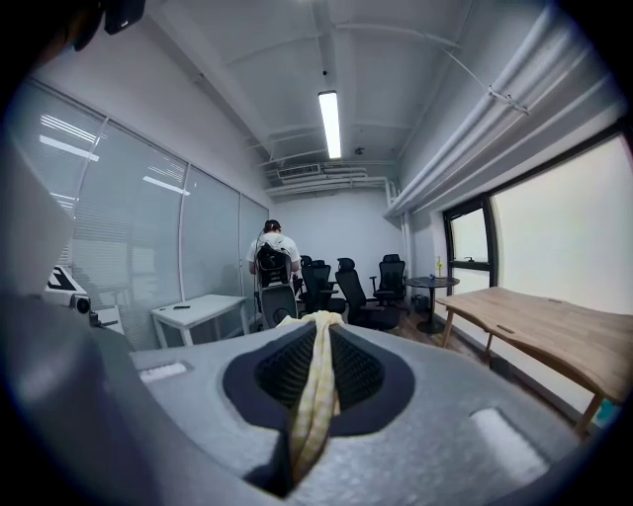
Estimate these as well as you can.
Query: Give the depth of pixel [328, 234] relative to the camera.
Result: approximately 362cm
Query: Do you have the white table in sight?
Result: yes
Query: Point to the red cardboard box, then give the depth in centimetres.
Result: not in frame
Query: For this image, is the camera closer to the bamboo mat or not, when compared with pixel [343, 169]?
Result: not in the image
